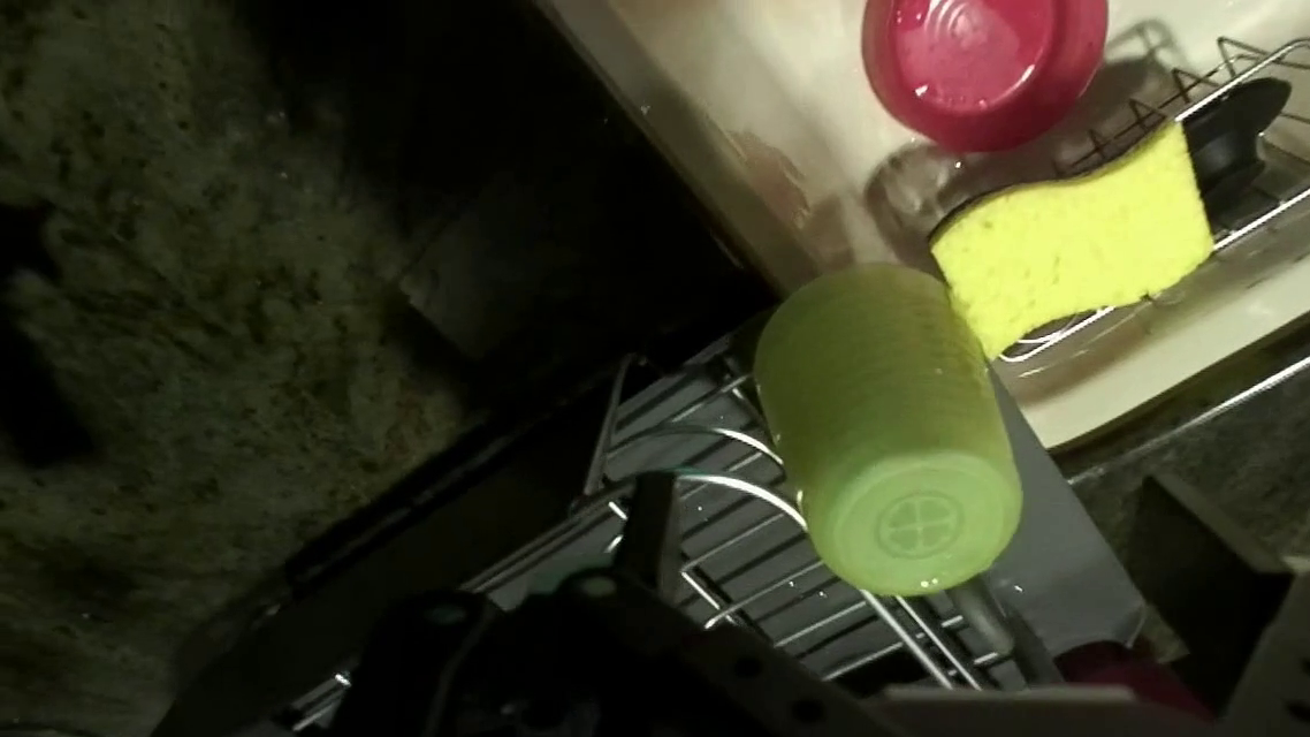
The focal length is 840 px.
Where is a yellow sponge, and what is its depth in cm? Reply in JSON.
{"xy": [1061, 249], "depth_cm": 38.9}
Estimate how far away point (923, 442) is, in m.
0.210
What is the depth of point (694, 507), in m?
0.369
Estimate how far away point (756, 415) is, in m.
0.335
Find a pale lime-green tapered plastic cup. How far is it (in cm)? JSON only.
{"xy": [882, 412], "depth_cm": 21.6}
